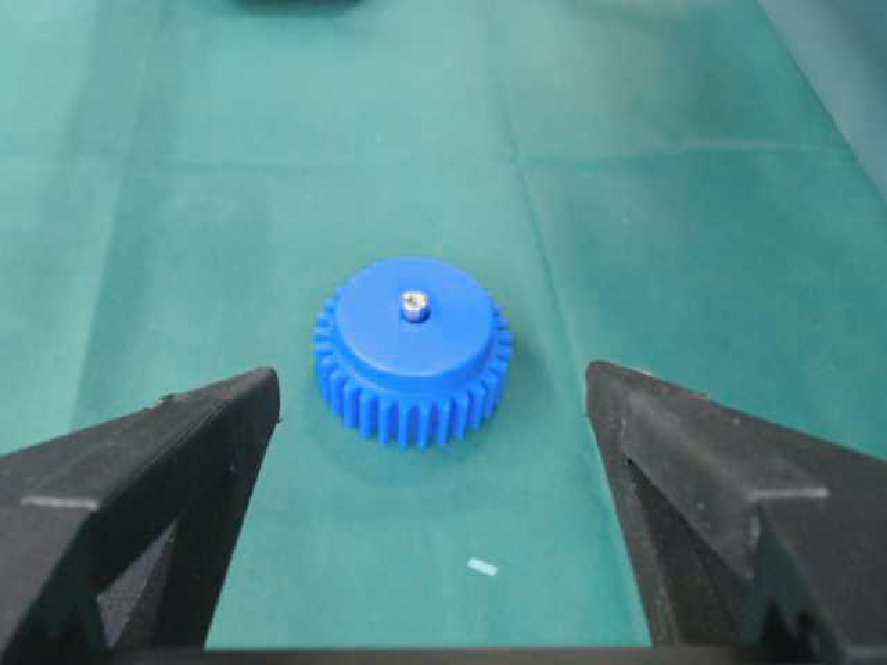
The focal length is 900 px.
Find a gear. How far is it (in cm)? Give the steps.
Location: (413, 349)
Edges: (313, 353), (510, 353)
Size in the image = 510 − 313 = 197 px
True size ≈ 9.0 cm
Depth = focal length × true size ÷ size in the image = 900 × 9.0 ÷ 197 = 41.1 cm
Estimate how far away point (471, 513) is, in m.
0.39
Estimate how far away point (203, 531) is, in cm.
12.6
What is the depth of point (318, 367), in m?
0.42
